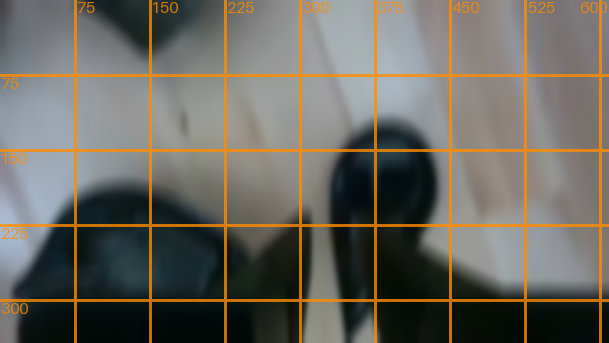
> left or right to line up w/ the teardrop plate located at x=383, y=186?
right
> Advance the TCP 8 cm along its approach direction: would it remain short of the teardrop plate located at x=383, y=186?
no
